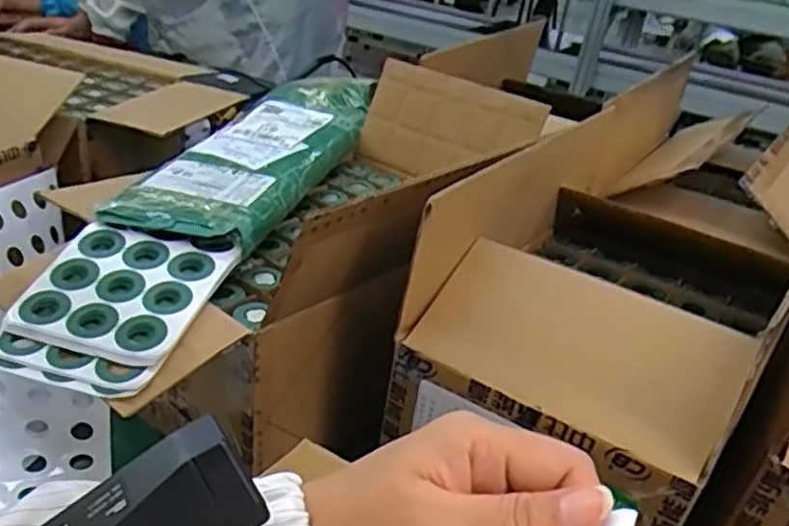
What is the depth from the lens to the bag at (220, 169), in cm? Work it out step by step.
Edge pixels: (144, 233), (370, 82)
True size across the view ≈ 24.5 cm
Size in pixels = √((370 − 144)² + (233 − 82)²) = 272 px
Focal length ≈ 730 px
Distance = focal length × true size / size in pixels = 730 × 24.5 / 272 = 65.8 cm
